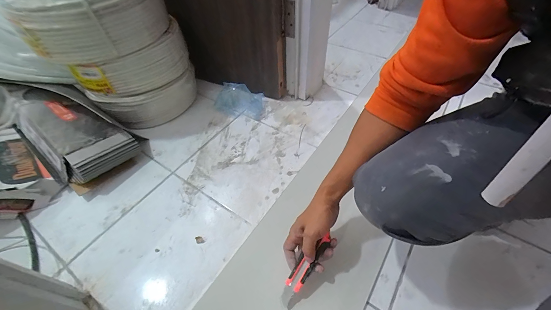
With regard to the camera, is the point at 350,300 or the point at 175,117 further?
the point at 175,117

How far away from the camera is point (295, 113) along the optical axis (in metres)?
0.837

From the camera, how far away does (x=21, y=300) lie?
36.8 centimetres

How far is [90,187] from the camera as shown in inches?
25.58

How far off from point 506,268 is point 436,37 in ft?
1.699

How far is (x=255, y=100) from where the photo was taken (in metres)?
0.852

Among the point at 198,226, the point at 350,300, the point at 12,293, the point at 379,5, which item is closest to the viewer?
the point at 12,293

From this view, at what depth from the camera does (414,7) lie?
1.393 meters

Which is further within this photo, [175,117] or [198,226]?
[175,117]

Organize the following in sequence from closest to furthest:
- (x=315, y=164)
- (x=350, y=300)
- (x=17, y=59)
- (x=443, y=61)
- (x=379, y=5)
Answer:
1. (x=443, y=61)
2. (x=350, y=300)
3. (x=315, y=164)
4. (x=17, y=59)
5. (x=379, y=5)

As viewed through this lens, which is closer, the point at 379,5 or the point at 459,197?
the point at 459,197

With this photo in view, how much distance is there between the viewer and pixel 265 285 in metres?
0.525

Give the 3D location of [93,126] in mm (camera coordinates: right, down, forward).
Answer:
(-527, -81, 720)

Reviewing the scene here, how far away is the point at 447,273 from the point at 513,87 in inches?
15.58

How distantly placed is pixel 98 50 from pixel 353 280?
2.606 feet

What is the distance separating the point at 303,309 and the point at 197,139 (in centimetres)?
54.6

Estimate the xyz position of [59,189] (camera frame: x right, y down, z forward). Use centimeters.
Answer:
(-56.8, 9.1, 65.4)

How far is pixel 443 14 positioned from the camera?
0.888 feet

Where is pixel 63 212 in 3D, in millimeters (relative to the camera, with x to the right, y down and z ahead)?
(-529, 145, 621)

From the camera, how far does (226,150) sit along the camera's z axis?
2.435 feet

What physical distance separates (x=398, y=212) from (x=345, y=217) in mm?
259

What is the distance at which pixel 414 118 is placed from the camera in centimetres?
37.1

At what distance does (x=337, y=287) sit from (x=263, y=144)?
1.398ft
